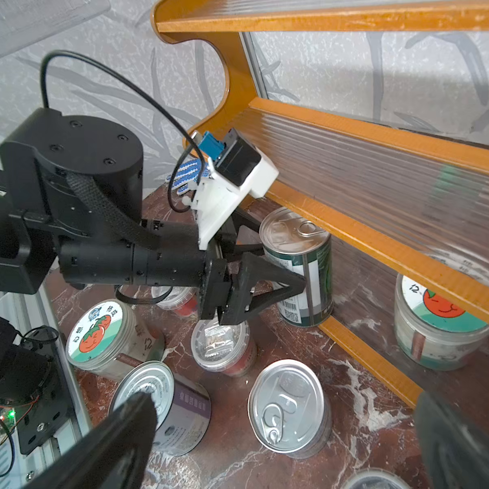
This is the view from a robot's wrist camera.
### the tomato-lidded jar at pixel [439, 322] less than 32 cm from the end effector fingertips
yes

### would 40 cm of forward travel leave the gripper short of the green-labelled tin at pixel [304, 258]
no

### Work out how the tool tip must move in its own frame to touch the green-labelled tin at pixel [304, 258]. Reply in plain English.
The hand-frame displacement from the fingertips to the green-labelled tin at pixel [304, 258] is 1.8 cm right, 4.2 cm down and 17.5 cm forward.

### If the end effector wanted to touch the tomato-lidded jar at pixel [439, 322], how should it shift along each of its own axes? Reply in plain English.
In the end effector's own frame, reaching the tomato-lidded jar at pixel [439, 322] takes a move of 12.8 cm right, 6.6 cm down and 11.6 cm forward.

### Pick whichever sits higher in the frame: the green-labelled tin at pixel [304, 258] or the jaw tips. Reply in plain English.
The green-labelled tin at pixel [304, 258] is higher in the frame.

